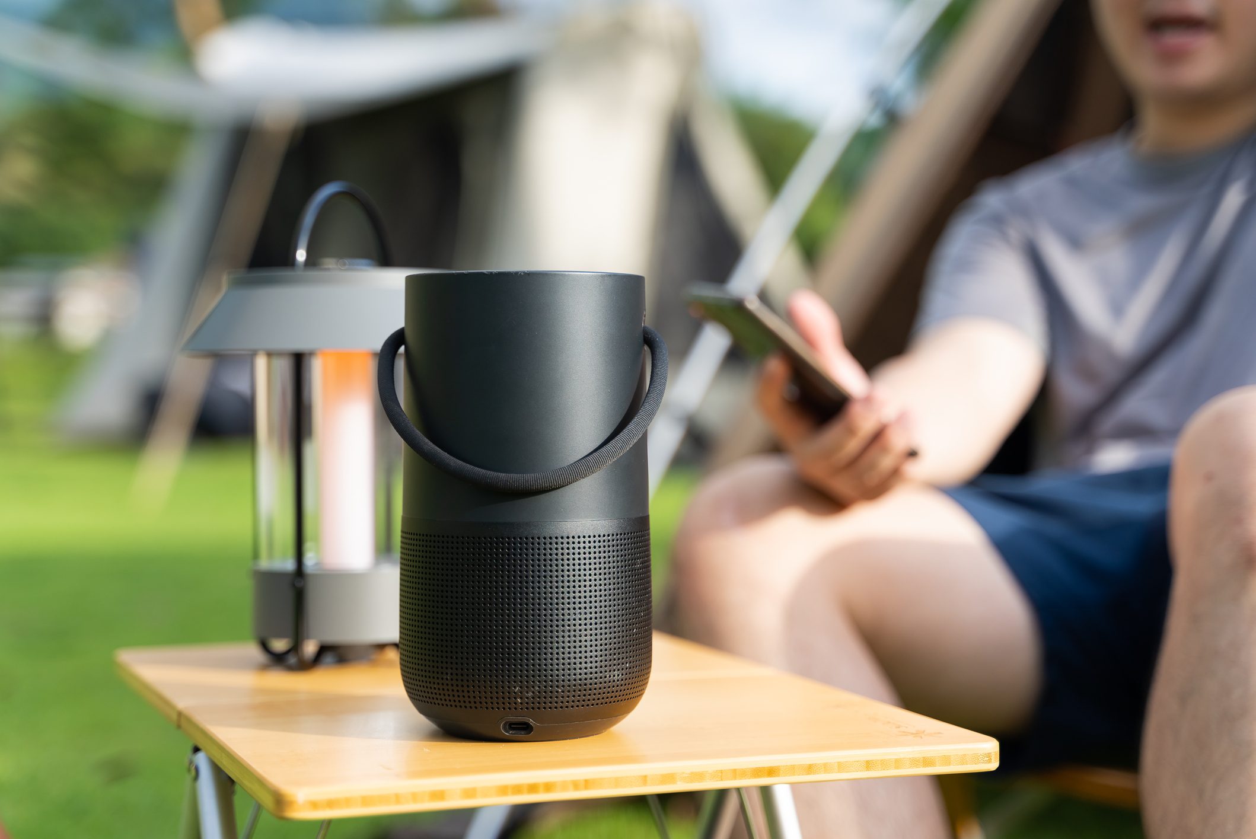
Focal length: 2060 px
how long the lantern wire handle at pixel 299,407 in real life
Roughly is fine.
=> 258 mm.
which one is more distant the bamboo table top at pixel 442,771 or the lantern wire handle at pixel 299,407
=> The lantern wire handle.
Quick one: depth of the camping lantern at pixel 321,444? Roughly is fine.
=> 1104 mm.
